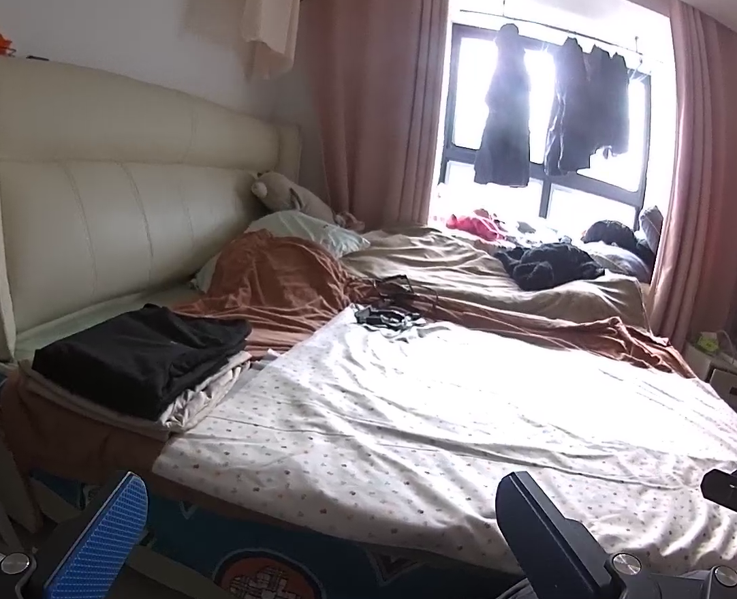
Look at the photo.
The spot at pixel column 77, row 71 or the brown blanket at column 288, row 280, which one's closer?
the spot at pixel column 77, row 71
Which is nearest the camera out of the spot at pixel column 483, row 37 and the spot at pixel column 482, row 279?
the spot at pixel column 482, row 279
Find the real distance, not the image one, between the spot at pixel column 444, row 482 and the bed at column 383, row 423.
0.148 metres
